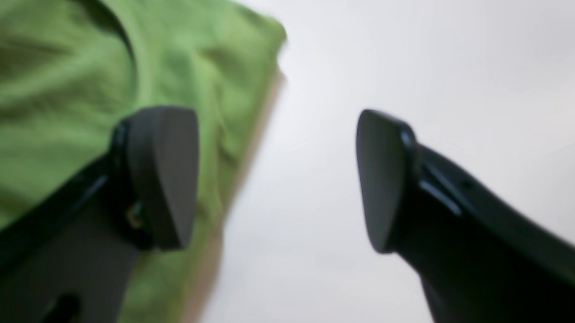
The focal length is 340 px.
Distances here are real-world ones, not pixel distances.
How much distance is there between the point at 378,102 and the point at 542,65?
16.0 centimetres

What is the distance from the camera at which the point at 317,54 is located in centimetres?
26.5

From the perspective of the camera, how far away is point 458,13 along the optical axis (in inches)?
11.96

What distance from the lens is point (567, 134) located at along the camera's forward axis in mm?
269

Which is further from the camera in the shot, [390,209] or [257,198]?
[257,198]

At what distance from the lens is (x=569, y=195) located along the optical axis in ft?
0.812

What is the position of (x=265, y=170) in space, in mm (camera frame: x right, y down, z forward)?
(-14, 6, 221)

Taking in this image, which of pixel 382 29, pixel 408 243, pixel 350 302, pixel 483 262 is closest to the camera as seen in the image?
pixel 483 262

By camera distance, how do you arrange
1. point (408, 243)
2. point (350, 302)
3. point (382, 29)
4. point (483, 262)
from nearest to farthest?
1. point (483, 262)
2. point (408, 243)
3. point (350, 302)
4. point (382, 29)

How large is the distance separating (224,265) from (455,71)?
23.2cm

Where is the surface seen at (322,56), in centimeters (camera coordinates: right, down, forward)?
(2.7, -8.2, 26.4)

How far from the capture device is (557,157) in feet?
0.849

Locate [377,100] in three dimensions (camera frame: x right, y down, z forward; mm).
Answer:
(67, -45, 256)

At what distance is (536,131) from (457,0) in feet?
0.446

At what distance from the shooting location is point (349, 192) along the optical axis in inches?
8.81

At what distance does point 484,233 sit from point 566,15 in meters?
0.378

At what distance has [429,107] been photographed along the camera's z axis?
0.853ft

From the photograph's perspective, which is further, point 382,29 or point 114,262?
point 382,29

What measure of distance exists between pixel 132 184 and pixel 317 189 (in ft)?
0.507

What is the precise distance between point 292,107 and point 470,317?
19.1 centimetres

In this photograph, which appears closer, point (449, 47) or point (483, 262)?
point (483, 262)

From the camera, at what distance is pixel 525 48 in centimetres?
30.0

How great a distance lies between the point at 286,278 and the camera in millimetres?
198
